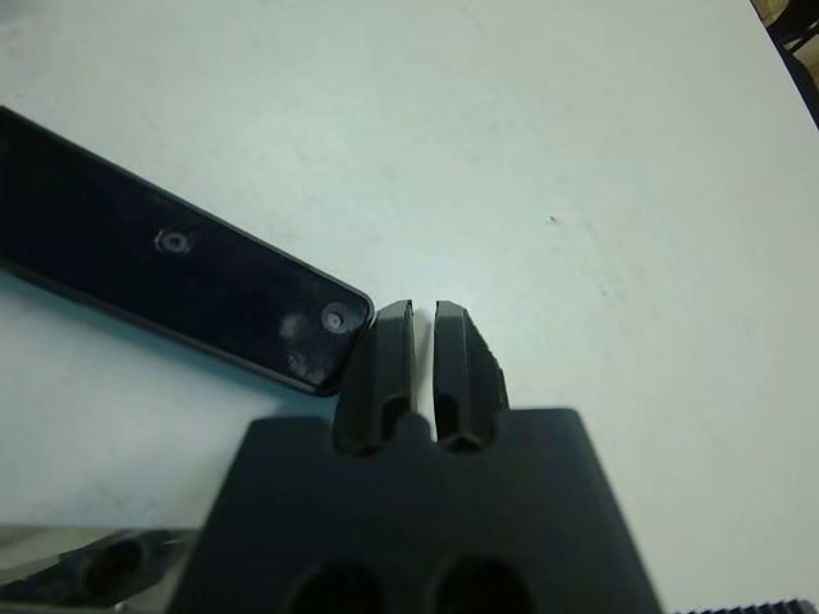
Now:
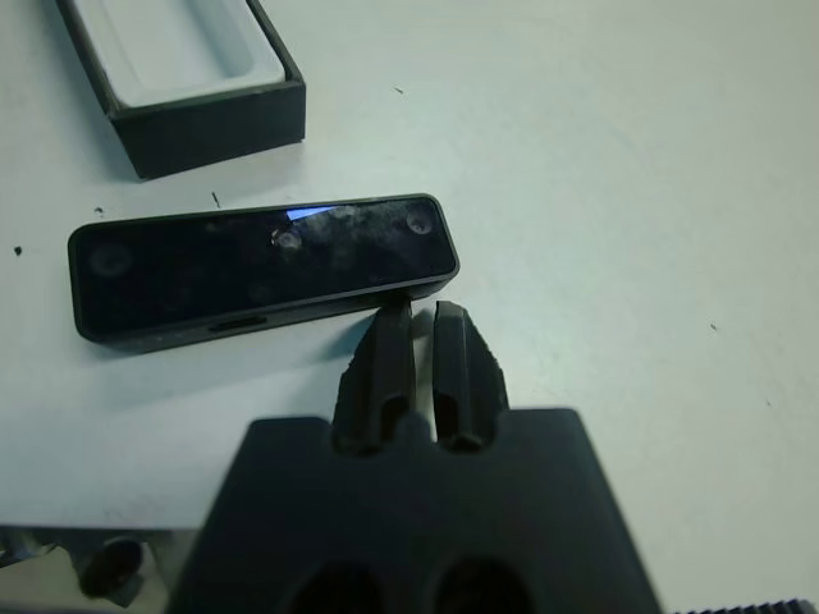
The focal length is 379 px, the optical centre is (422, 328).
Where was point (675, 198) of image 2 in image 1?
[528, 87]
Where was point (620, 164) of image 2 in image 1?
[469, 42]
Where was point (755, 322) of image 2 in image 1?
[602, 218]
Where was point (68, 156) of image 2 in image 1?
out of view
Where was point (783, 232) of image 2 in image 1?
[640, 134]
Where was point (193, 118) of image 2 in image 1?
out of view
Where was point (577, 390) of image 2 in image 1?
[405, 274]
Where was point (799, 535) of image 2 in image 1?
[634, 415]
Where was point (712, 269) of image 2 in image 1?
[562, 162]
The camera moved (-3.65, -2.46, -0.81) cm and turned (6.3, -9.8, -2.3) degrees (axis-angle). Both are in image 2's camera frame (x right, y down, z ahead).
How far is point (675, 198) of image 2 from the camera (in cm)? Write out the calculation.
Match in image 1: (528, 87)
Lens distortion: small
Without the rotation = (528, 87) rotated by (-6.3, 9.8, 2.3) degrees = (602, 134)
Disparity in x = 602 − 675 = -73 px
Pixels from centre = 602 − 422 = 180 px
Depth = (focal length × move right − pixels from centre × move ahead) ÷ disparity = (379 × (-3.65) − 180 × (-0.81)) ÷ (-73) = (-1383.35 − (-145.8)) ÷ (-73) = -1237.55 ÷ (-73) = 17.0 cm
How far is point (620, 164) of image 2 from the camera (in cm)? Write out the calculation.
Match in image 1: (469, 42)
Lens distortion: small
Without the rotation = (469, 42) rotated by (-6.3, 9.8, 2.3) degrees = (541, 97)
Disparity in x = 541 − 620 = -79 px
Pixels from centre = 541 − 422 = 119 px
Depth = (focal length × move right − pixels from centre × move ahead) ÷ disparity = (379 × (-3.65) − 119 × (-0.81)) ÷ (-79) = (-1383.35 − (-96.39)) ÷ (-79) = -1286.96 ÷ (-79) = 16.3 cm
